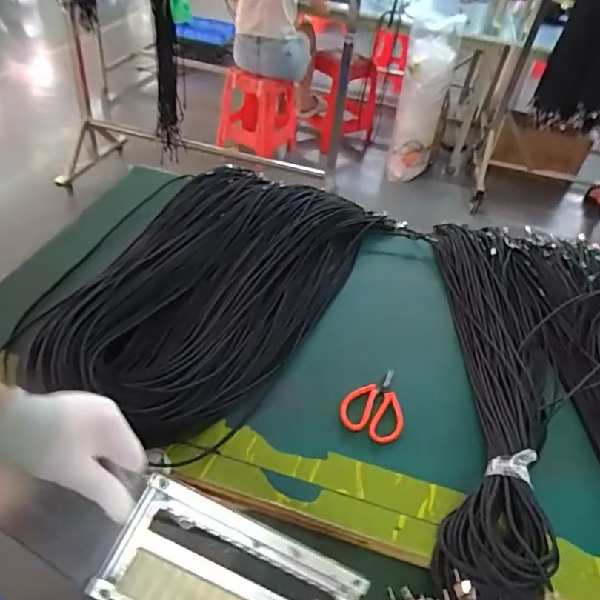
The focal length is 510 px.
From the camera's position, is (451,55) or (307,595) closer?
(307,595)

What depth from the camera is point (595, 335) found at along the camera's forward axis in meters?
0.757

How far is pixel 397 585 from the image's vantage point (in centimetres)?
50.2

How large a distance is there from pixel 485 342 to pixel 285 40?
2202mm

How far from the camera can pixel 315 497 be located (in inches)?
21.78

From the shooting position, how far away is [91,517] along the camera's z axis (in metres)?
0.400

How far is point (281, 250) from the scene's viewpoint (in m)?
0.829

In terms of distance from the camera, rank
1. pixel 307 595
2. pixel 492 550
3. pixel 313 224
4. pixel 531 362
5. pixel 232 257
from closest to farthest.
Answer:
pixel 307 595 → pixel 492 550 → pixel 531 362 → pixel 232 257 → pixel 313 224

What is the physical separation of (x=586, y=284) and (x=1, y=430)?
2.727 feet

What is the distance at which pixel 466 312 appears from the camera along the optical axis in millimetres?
795

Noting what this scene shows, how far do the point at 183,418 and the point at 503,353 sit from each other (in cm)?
43.2

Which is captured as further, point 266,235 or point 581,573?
point 266,235

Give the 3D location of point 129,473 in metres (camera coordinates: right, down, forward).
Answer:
(-0.139, 0.142, 0.415)

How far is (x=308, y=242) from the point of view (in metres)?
0.851

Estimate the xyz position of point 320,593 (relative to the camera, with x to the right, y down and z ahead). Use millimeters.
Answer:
(17, 248, 430)

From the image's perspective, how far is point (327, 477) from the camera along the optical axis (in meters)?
0.569

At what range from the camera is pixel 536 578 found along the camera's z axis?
473 millimetres

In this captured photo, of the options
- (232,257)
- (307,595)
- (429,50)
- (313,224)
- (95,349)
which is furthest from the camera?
(429,50)

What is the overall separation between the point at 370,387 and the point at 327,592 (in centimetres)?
27.5

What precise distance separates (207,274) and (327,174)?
1.670 m

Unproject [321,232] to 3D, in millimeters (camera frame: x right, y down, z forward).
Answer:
(38, -117, 879)

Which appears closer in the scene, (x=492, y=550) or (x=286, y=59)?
(x=492, y=550)

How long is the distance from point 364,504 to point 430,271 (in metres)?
0.449
